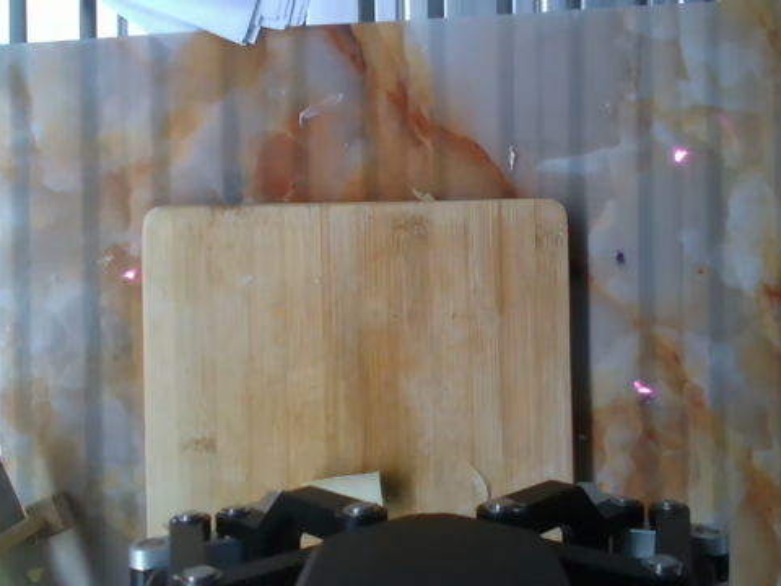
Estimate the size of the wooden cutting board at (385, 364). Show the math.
True size ≈ 23.3 cm
Endpoints: (145, 370), (568, 360)
Size in the image = √((568 − 145)² + (370 − 360)²) = 423 px
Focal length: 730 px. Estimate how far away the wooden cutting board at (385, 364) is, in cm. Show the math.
Distance = focal length × true size / size in the image = 730 × 23.3 / 423 = 40.2 cm
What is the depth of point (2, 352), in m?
0.420
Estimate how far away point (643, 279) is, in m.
0.428
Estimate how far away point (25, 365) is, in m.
0.421
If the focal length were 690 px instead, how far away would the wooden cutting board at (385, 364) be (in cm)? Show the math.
Distance = focal length × true size / size in the image = 690 × 23.3 / 423 = 38.0 cm
